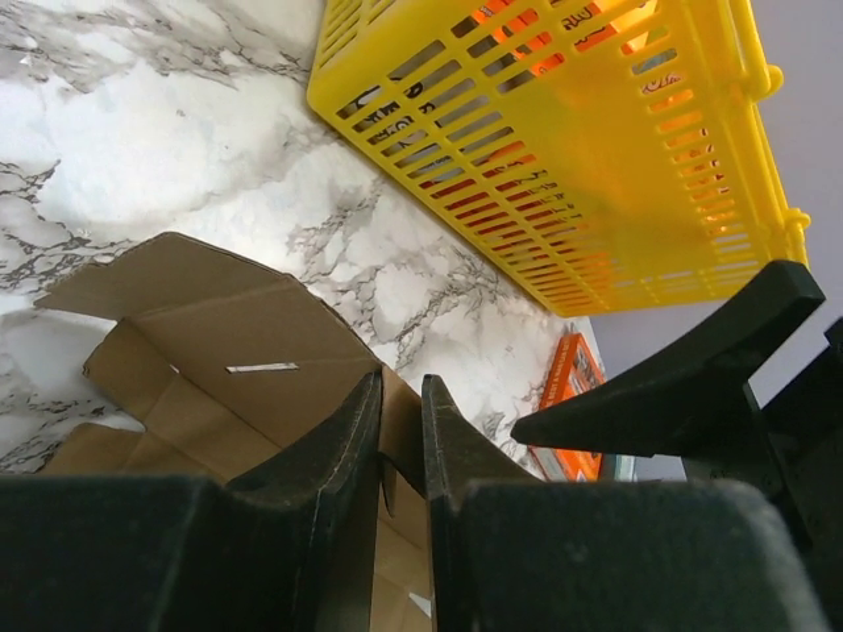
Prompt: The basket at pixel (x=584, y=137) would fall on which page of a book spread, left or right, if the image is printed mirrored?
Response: left

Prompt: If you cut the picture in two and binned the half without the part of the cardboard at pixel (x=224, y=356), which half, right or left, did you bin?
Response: right

